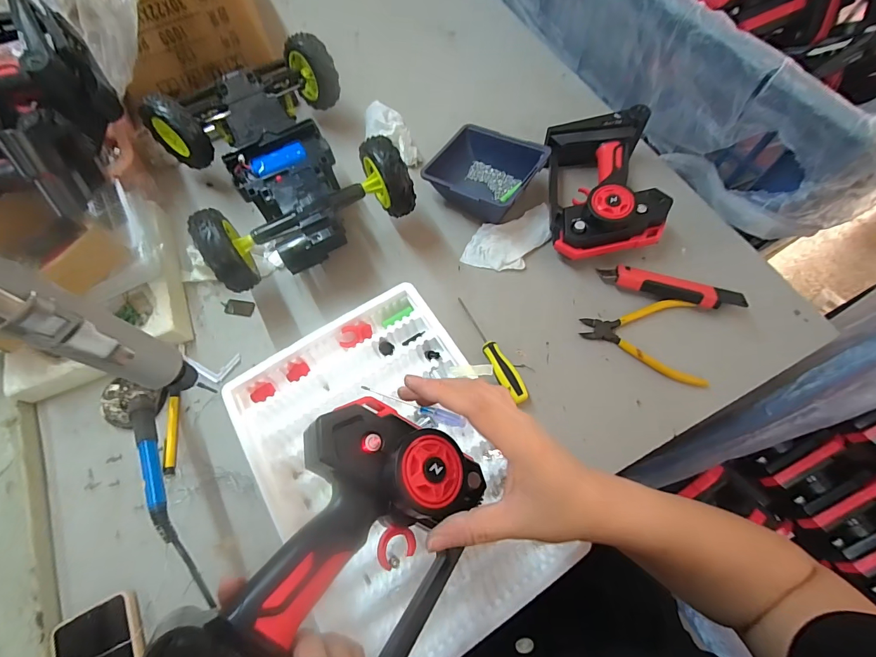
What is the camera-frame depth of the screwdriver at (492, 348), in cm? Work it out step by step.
Opposite edges: (459, 298), (523, 403)
Physical size parallel to the image plane ≈ 15.1 cm
Apparent size = sqrt((523 - 459)^2 + (403 - 298)^2) = 123 px
Focal length ≈ 390 px
Depth = focal length * physical size / apparent size = 390 * 15.1 / 123 = 47.9 cm
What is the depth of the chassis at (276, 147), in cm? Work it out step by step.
Opposite edges: (189, 232), (395, 145)
Physical size parallel to the image plane ≈ 29.3 cm
Apparent size = sqrt((395 - 189)^2 + (232 - 145)^2) = 224 px
Depth = focal length * physical size / apparent size = 390 * 29.3 / 224 = 51.0 cm
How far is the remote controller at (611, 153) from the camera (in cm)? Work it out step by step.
Opposite edges: (586, 119), (620, 251)
Physical size parallel to the image plane ≈ 18.1 cm
Apparent size = sqrt((620 - 586)^2 + (251 - 119)^2) = 136 px
Depth = focal length * physical size / apparent size = 390 * 18.1 / 136 = 51.9 cm
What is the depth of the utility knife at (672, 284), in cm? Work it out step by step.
Opposite edges: (597, 271), (748, 307)
Physical size parallel to the image plane ≈ 19.4 cm
Apparent size = sqrt((748 - 597)^2 + (307 - 271)^2) = 155 px
Depth = focal length * physical size / apparent size = 390 * 19.4 / 155 = 48.8 cm
